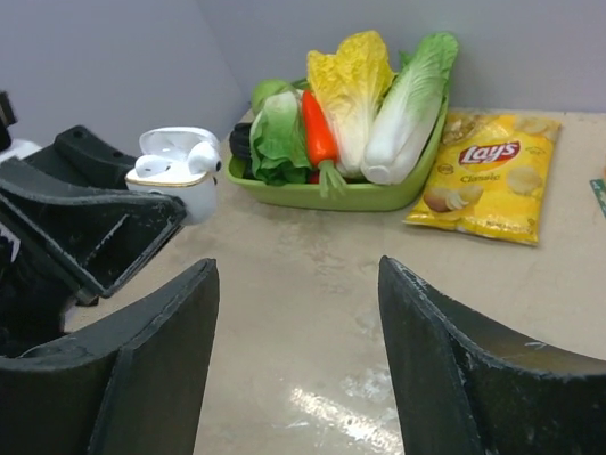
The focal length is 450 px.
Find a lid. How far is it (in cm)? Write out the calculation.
Location: (171, 143)
Edge pixels: (179, 127), (179, 160)
Size in the image = 160 - 127 = 33 px
Physical size ≈ 1.8 cm
Depth = focal length · physical size / size in the image = 450 · 1.8 / 33 = 24.5 cm
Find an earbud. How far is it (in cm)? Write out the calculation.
Location: (204, 157)
Edge pixels: (188, 159), (219, 155)
Size in the image = √((219 - 188)² + (159 - 155)²) = 31 px
Physical size ≈ 1.6 cm
Depth = focal length · physical size / size in the image = 450 · 1.6 / 31 = 23.2 cm
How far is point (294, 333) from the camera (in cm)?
59.6
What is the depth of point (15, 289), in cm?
30.9
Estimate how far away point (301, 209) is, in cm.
75.1
